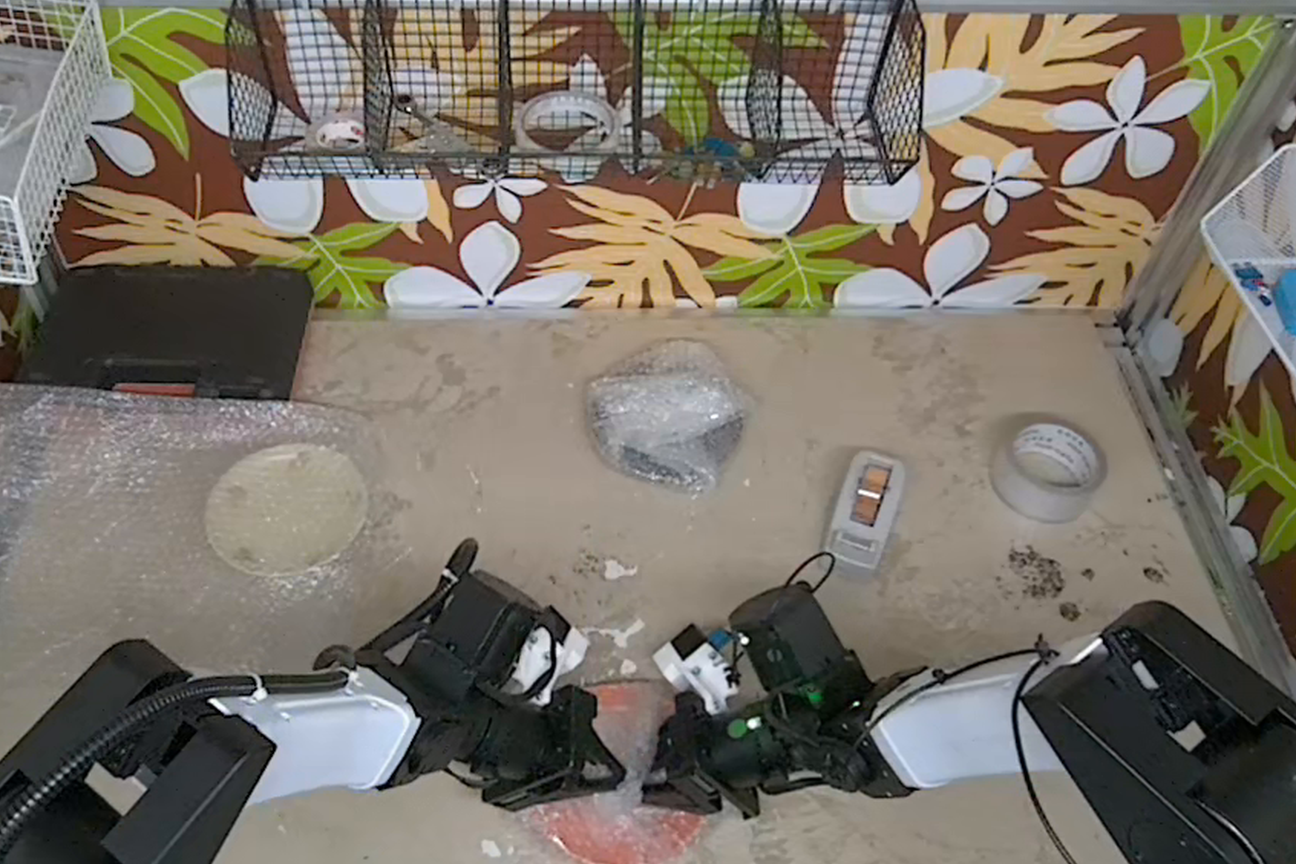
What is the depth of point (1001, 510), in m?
1.073
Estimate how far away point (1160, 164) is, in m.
1.120
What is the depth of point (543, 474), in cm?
109.2
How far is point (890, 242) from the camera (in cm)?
119.8
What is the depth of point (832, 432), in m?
1.128
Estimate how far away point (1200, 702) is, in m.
0.550
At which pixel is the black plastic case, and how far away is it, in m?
(201, 330), 1.210 m
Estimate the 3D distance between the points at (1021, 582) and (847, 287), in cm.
38.2
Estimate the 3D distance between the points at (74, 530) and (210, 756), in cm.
64.3
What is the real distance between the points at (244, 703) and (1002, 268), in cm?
98.1
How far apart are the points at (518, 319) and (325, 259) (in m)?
0.219
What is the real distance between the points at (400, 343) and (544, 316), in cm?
16.4
